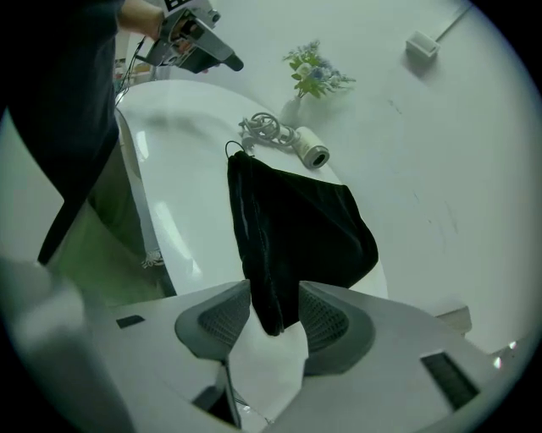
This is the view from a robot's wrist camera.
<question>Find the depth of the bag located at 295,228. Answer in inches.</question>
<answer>7.8</answer>
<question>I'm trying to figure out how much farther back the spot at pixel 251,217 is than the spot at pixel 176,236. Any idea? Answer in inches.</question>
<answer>1.8</answer>
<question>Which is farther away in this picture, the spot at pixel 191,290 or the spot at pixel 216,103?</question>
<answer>spot at pixel 216,103</answer>
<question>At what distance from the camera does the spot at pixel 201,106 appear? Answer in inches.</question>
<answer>10.9</answer>
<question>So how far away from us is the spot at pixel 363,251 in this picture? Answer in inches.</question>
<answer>9.6</answer>
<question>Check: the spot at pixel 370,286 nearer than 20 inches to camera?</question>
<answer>yes</answer>
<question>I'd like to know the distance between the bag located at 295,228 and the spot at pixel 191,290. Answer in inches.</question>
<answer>6.3</answer>
